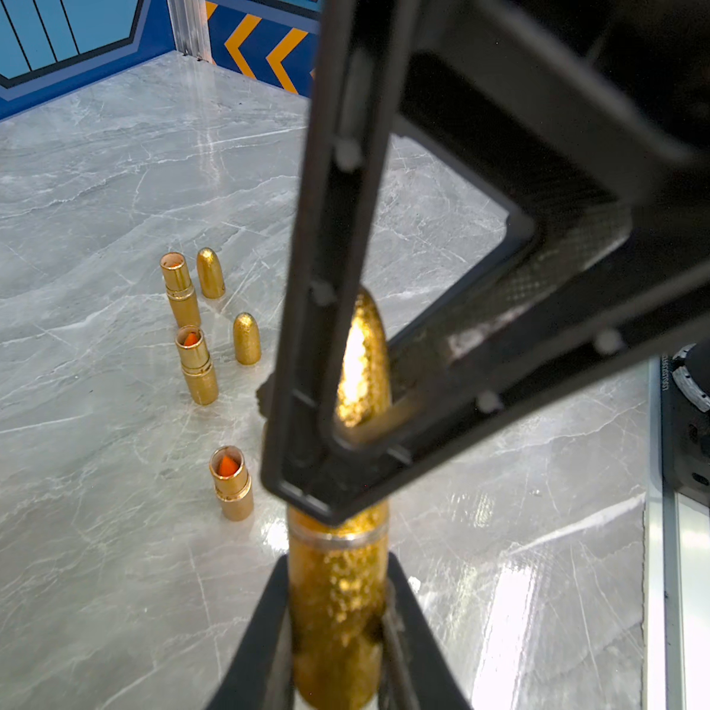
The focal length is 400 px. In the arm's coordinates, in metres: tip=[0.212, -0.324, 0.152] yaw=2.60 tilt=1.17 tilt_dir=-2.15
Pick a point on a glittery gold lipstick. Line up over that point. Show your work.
Glittery gold lipstick: pixel (336, 609)
Spot straight below the gripper: (339, 572)
Offset right in the picture ≈ -0.004 m
Offset up in the picture ≈ -0.011 m
Picture right, in the arm's axes = (cos(yaw), sin(yaw)) = (cos(2.60), sin(2.60)) = (-0.857, 0.516)
Picture up, in the arm's axes = (-sin(yaw), cos(yaw)) = (-0.516, -0.857)
Move = offset right · picture right + offset up · picture up = -0.004 · (-0.857, 0.516) + (-0.011) · (-0.516, -0.857) = (0.009, 0.007) m
Goal = tip + move = (0.212, -0.324) + (0.009, 0.007) = (0.221, -0.317) m
Length of the move = √(0.009² + 0.007²) = 0.011 m
Lined up before the move (within 0.02 m)? 0.011 < 0.02, so yes
